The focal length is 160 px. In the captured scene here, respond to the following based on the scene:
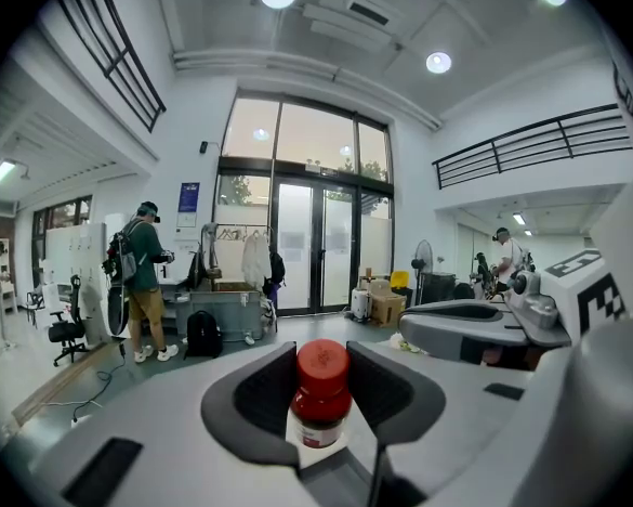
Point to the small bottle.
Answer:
[322,392]

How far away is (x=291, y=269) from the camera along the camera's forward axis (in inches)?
112.20

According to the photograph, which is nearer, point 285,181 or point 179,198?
point 179,198

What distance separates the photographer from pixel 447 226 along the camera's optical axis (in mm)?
3654

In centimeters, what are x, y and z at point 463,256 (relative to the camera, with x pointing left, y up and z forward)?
(-424.3, -2.2, 375.3)

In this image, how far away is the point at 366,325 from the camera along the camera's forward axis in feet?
8.31

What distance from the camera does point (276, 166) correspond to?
8.898ft

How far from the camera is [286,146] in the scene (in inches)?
111.08

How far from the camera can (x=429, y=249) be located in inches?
122.71

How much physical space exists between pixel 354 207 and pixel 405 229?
3.978 ft

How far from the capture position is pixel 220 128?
218.9cm

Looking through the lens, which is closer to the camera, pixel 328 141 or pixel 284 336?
pixel 284 336

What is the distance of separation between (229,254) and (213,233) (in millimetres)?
407

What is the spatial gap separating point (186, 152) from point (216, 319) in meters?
2.58

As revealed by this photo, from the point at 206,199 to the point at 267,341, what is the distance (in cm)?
221.4

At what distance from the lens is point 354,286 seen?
10.603ft

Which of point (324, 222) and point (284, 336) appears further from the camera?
point (324, 222)

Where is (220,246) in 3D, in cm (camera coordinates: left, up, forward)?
(146.8, 12.0, 230.7)
